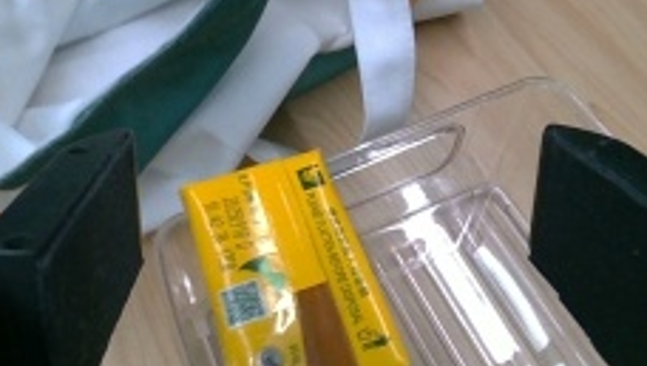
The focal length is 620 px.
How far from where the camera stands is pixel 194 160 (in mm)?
257

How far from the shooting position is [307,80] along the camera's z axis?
0.999 feet

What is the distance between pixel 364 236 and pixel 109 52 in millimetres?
173

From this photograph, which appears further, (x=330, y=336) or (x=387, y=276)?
(x=387, y=276)

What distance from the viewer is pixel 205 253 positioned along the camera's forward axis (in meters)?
0.154

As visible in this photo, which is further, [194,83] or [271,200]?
[194,83]

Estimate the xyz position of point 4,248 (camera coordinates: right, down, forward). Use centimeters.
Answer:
(-3.4, 0.7, 6.4)

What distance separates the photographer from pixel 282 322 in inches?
5.71

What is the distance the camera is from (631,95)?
332 millimetres

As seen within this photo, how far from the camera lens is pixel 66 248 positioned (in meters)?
0.069

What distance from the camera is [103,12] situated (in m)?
0.328

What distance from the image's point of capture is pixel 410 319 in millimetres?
266

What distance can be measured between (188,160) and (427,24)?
0.173m

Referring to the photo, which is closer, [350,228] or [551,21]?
[350,228]

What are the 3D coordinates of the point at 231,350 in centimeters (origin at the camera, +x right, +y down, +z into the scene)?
(-2.1, 3.7, 14.2)

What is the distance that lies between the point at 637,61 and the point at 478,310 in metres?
0.178

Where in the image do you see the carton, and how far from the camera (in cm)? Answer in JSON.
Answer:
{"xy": [296, 296], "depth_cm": 14.8}
